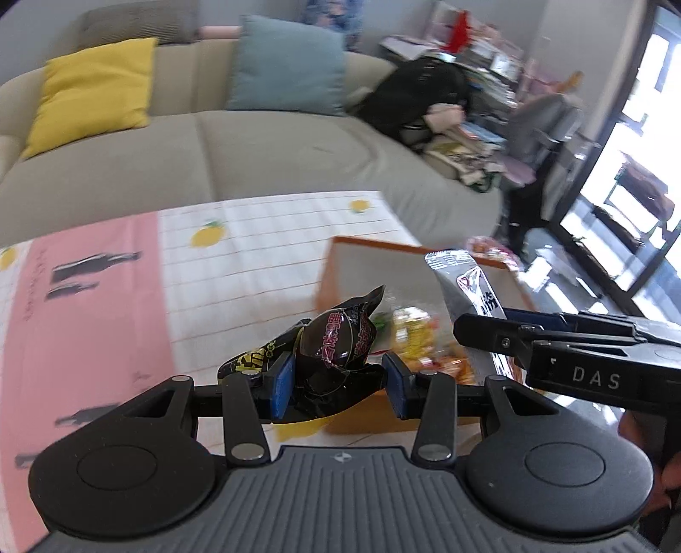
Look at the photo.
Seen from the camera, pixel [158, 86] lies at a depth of 83.7 centimeters.
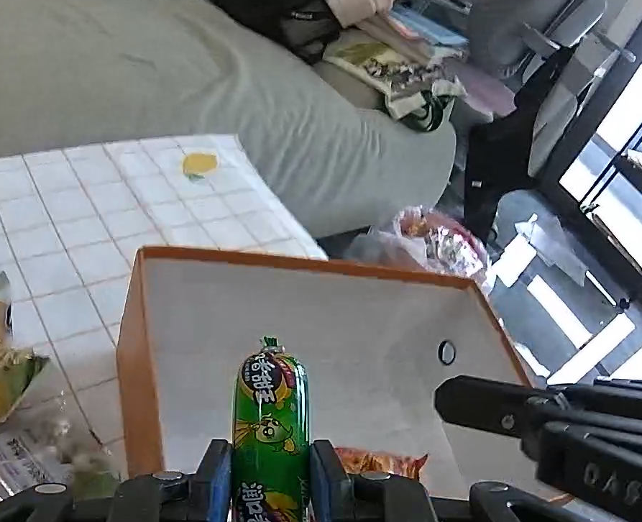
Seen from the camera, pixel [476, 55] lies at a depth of 123.8 centimeters.
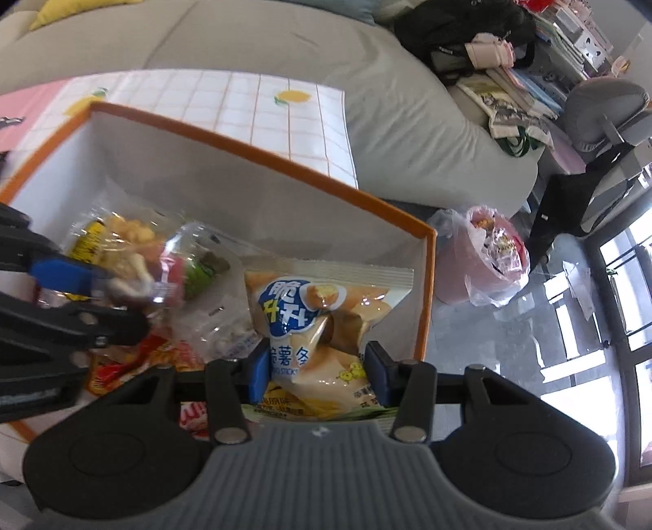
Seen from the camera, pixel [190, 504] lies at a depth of 3.5 centimeters.
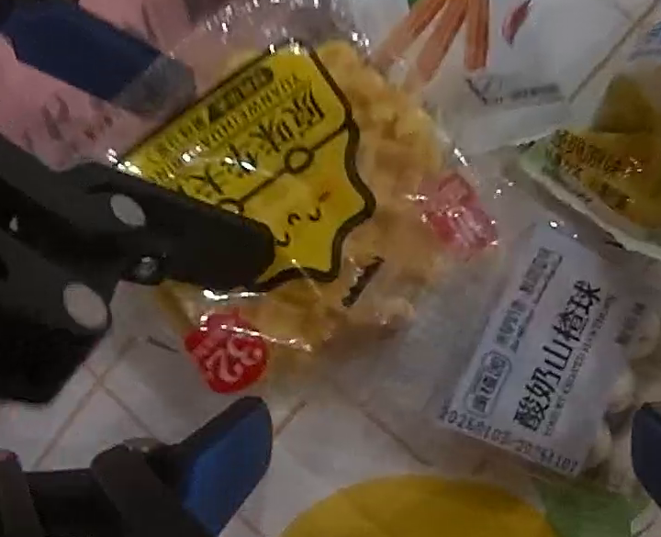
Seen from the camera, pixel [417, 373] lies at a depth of 19.0 centimeters.
